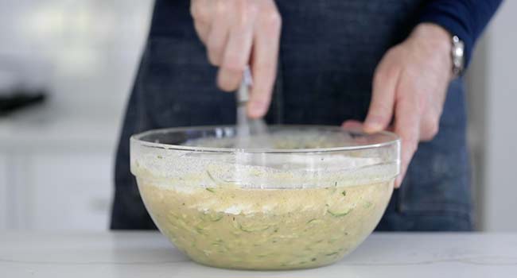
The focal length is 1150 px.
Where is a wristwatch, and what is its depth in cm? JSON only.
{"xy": [457, 55], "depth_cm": 127.0}
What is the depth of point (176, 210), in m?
1.000
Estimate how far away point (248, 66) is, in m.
1.216
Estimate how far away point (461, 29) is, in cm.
128.4
